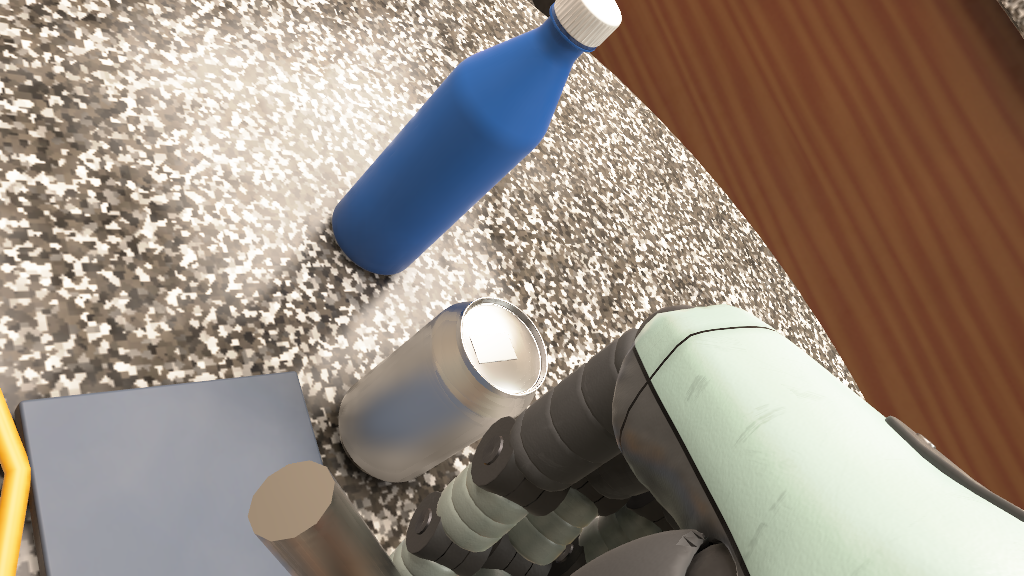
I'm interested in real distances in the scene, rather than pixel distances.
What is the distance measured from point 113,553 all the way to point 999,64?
1.75 metres

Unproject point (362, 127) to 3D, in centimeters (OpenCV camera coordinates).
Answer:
(-10.5, -11.3, 57.5)

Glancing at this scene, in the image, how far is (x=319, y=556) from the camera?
14.1 cm

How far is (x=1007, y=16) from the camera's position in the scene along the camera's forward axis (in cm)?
156.5

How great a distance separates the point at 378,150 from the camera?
574 millimetres

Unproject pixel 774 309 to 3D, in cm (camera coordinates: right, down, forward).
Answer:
(26.4, 2.2, 82.3)

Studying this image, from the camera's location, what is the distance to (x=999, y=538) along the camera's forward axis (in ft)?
0.26

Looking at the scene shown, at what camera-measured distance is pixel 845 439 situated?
3.84 inches

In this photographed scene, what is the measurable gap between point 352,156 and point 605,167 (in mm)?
279

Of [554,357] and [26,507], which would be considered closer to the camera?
[26,507]

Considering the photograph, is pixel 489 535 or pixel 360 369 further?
pixel 360 369

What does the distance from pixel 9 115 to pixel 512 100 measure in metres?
0.26

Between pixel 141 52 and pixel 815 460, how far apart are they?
0.49 m

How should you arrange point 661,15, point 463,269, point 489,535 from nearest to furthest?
point 489,535 < point 463,269 < point 661,15

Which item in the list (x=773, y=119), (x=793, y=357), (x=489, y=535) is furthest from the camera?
(x=773, y=119)

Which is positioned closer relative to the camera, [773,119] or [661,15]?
[773,119]

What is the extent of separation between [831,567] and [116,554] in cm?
33.4

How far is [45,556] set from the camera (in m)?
0.32

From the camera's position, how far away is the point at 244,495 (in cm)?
38.3

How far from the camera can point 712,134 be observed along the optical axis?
2034mm

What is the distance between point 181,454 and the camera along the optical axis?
374mm

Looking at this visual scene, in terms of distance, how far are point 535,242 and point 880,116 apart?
4.546 ft

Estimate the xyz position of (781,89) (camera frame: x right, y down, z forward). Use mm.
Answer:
(627, -462, 1900)
